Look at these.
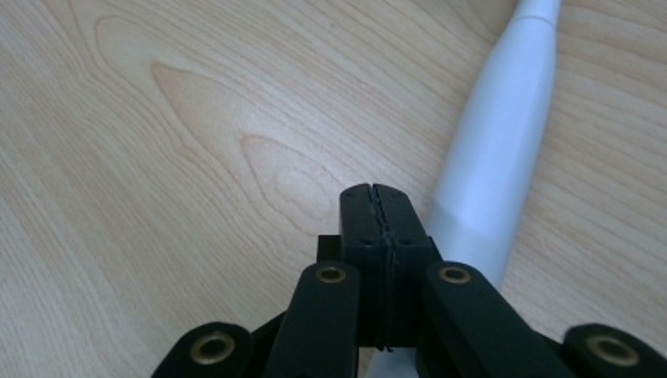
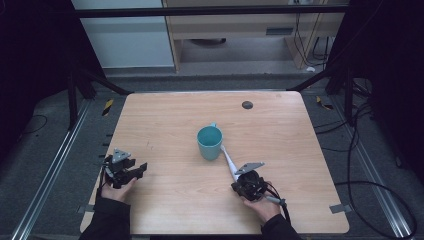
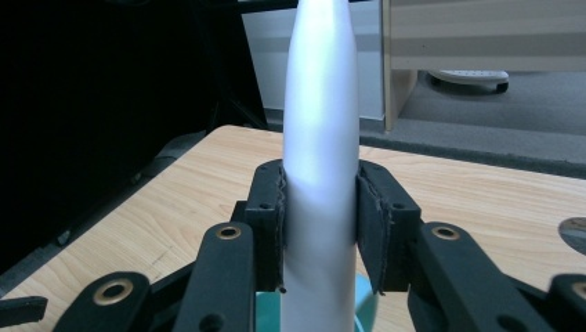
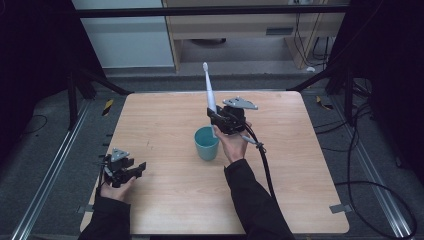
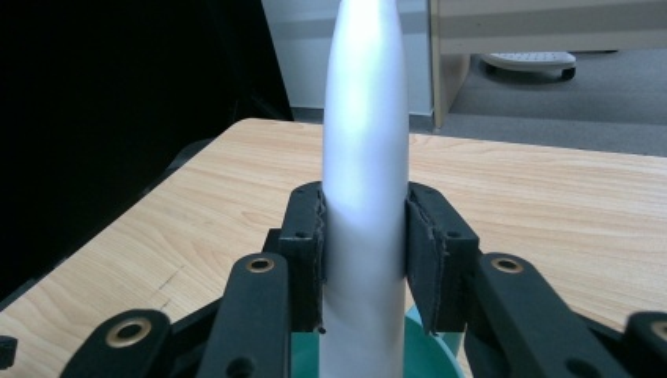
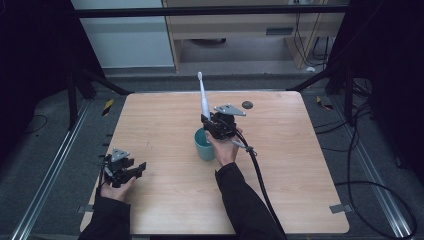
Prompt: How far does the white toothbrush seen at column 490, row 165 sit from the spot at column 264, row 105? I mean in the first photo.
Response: Roughly 84 mm in a straight line.

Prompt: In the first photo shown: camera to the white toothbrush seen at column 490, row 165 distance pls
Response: That's 111 mm.

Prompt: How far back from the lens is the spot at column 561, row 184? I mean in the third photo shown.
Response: The spot at column 561, row 184 sits about 326 mm away.

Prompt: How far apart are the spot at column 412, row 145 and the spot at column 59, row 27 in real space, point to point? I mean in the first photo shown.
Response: I'd say 169 mm.

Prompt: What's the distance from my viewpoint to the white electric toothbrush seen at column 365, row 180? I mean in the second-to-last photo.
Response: 89 mm from the camera.

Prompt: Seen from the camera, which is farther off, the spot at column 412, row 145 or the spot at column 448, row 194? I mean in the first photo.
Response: Farther: the spot at column 412, row 145

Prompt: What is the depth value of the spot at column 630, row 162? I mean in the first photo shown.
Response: I'd estimate 117 mm.

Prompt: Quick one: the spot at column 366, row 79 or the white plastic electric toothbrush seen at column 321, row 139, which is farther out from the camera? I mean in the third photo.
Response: That's the spot at column 366, row 79.

